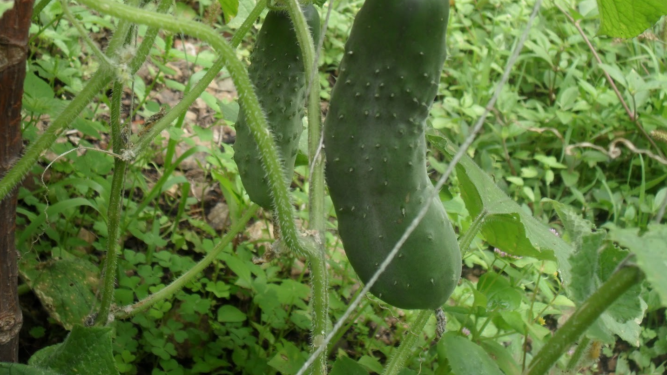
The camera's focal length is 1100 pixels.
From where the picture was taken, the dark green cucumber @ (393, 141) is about 51.5 centimetres away.
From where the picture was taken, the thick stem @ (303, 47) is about 53.2 centimetres away.
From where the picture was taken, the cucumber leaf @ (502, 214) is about 63.4 centimetres away.
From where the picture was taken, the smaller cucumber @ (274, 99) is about 59.0 centimetres away.
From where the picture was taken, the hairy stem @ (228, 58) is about 47.0 centimetres away.
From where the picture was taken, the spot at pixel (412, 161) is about 52.2 centimetres away.
